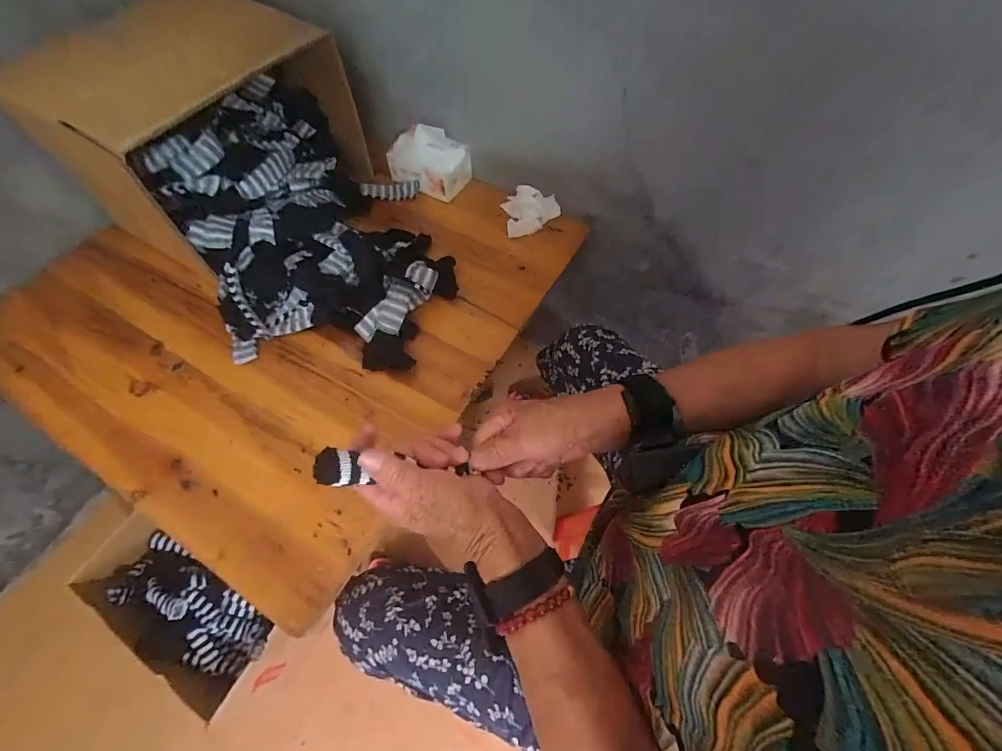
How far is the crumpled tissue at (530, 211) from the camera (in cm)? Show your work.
Opposite edges: (507, 231), (555, 198)
Actual size ≈ 10.9 cm
Apparent size = √((555 - 507)² + (231 - 198)²) = 58 px
Focal length ≈ 430 px
Distance from the camera = focal length · actual size / apparent size = 430 · 10.9 / 58 = 80.8 cm
